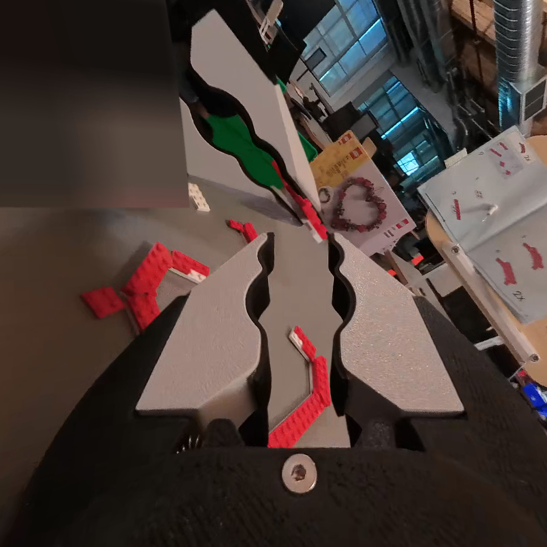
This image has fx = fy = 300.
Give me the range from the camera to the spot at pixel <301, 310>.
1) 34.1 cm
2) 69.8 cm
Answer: 1)
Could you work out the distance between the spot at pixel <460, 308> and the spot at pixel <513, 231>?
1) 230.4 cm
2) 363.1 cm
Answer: 1)
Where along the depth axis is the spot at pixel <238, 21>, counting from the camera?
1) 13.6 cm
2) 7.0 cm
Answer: 1)
